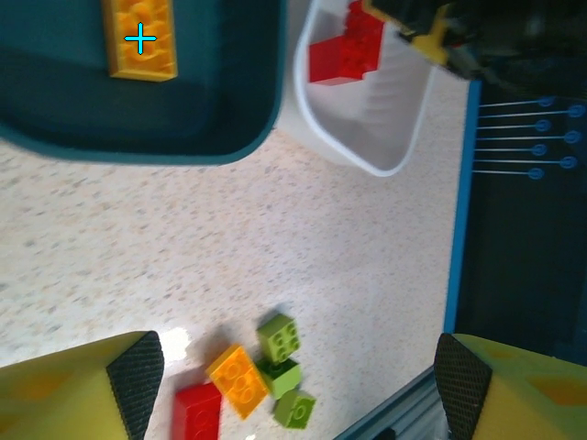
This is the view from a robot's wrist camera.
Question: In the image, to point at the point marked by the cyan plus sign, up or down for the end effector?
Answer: up

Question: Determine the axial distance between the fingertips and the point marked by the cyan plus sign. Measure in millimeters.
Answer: 156

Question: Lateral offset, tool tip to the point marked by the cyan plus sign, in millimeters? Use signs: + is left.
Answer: 91

